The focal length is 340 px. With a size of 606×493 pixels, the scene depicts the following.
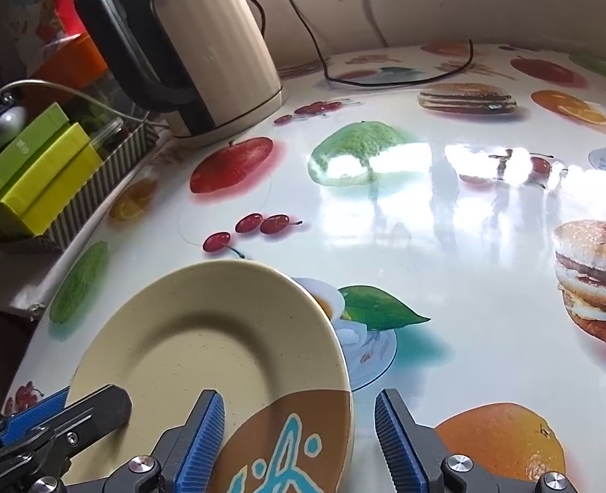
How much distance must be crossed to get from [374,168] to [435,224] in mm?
69

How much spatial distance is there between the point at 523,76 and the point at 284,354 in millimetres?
383

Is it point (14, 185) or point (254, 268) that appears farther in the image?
point (14, 185)

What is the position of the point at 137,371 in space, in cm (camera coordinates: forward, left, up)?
(14.5, 8.2, -5.8)

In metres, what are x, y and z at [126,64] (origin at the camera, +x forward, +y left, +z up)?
(0.230, 0.143, 0.160)

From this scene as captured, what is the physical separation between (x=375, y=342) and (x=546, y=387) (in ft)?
0.257

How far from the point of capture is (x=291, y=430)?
0.098m

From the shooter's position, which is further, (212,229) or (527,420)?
(212,229)

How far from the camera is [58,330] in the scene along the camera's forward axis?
23.4cm

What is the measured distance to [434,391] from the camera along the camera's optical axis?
0.119 m

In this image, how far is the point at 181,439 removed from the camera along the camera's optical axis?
0.261 feet

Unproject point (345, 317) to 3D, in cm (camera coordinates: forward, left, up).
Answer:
(15.6, -2.0, -3.3)

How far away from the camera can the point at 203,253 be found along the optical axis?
8.84 inches

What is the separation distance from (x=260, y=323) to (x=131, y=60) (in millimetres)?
248

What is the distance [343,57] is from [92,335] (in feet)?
1.556

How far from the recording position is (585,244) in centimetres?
13.8

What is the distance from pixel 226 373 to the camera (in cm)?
12.8

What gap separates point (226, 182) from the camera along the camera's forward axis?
280 mm

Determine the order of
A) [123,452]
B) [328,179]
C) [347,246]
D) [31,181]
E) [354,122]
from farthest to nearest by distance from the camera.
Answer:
1. [31,181]
2. [354,122]
3. [328,179]
4. [347,246]
5. [123,452]

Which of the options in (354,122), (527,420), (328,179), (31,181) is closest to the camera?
(527,420)

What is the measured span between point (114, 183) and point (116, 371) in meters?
0.334

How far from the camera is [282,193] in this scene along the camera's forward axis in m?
0.241

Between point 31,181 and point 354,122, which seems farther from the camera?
point 31,181
